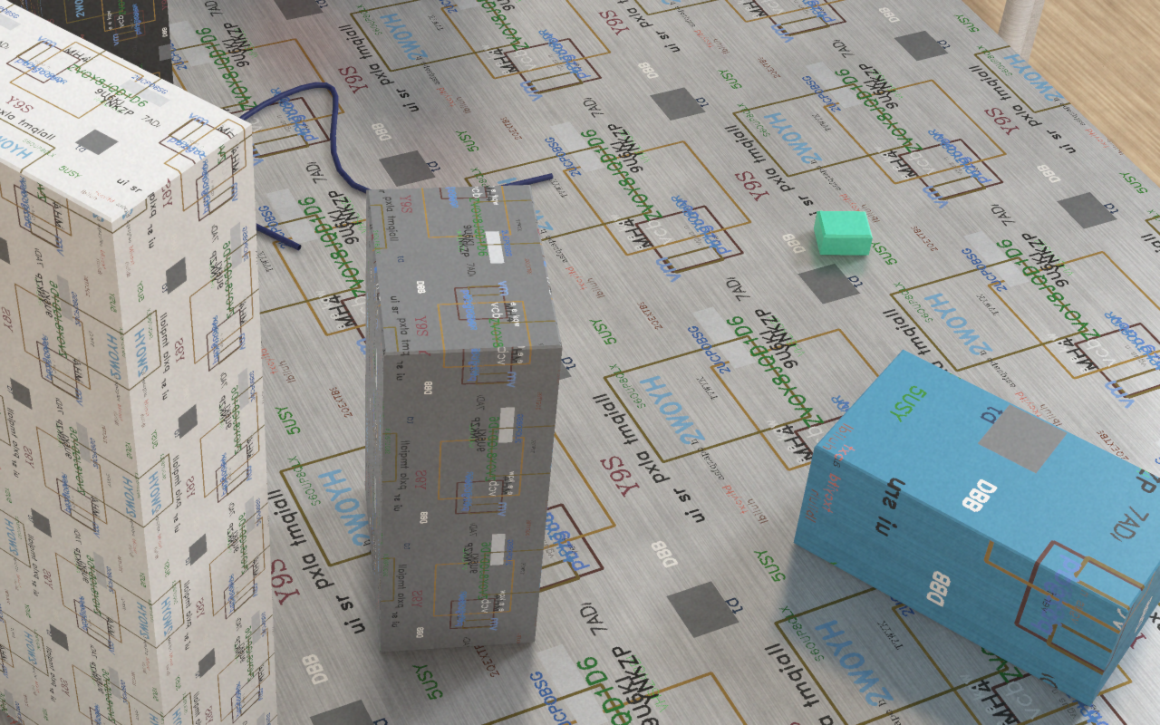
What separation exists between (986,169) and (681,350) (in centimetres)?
22.4

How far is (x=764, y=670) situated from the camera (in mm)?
821

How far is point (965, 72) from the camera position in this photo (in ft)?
3.73

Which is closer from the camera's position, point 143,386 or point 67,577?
point 143,386

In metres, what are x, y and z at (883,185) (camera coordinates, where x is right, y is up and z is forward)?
(0.156, 0.091, 1.057)

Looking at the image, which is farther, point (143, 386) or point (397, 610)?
point (397, 610)

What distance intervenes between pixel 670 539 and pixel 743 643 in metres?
0.06

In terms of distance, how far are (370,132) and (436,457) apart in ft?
1.17

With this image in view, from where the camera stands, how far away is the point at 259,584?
2.357 feet

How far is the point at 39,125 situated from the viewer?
57.9cm

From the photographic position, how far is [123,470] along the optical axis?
2.045 feet

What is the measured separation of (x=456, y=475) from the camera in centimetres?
74.9

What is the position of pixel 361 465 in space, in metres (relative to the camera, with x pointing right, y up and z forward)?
(-0.094, -0.044, 0.886)

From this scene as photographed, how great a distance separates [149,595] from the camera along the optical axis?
0.66 meters

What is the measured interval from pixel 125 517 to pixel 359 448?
259mm

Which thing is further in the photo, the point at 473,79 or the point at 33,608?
the point at 473,79

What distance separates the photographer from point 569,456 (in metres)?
0.90
